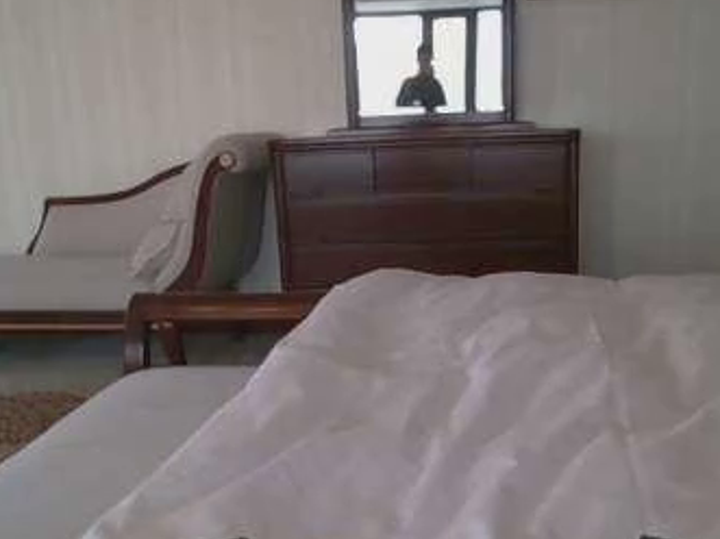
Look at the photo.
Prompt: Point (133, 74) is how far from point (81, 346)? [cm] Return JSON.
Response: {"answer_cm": 117.7}

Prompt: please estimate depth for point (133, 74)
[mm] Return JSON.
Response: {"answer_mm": 3789}

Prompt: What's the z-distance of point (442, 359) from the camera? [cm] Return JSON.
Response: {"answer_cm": 120.4}

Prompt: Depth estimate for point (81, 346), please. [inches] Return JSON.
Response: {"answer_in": 144.2}

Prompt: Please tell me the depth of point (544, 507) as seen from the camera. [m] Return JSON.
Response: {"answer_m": 0.719}

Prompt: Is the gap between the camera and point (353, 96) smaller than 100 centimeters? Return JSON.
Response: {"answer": false}

